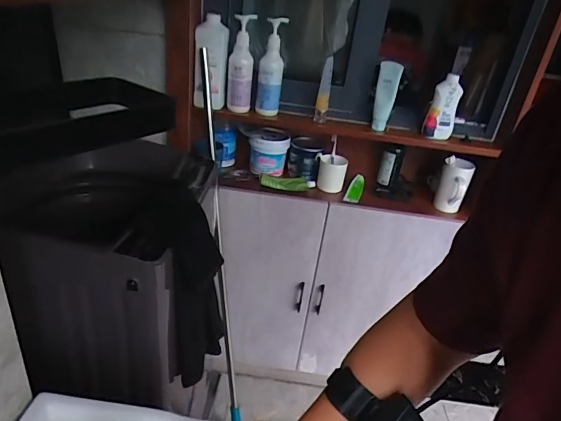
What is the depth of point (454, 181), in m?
1.221
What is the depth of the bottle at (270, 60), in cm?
112.9
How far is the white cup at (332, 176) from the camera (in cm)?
129.4
